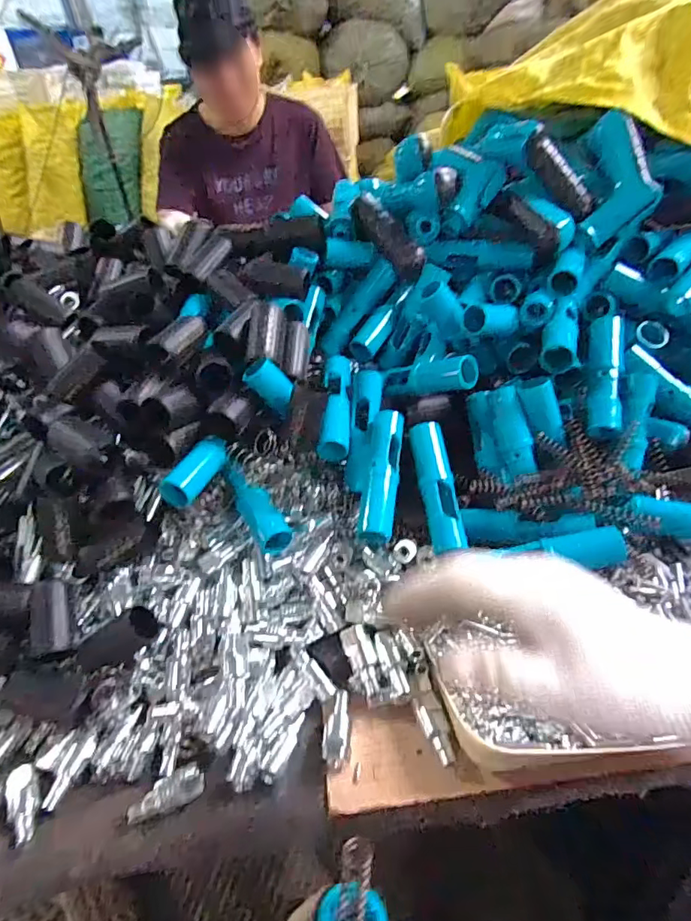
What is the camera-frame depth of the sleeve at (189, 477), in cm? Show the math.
Edges: (223, 441), (166, 502)
Real span across the line of sight ≈ 7.3 cm
Span in pixels = √((223 - 166)² + (502 - 441)²) = 83 px
Focal length ≈ 490 px
Distance from the camera = focal length × real span / span in pixels = 490 × 7.3 / 83 = 43.1 cm
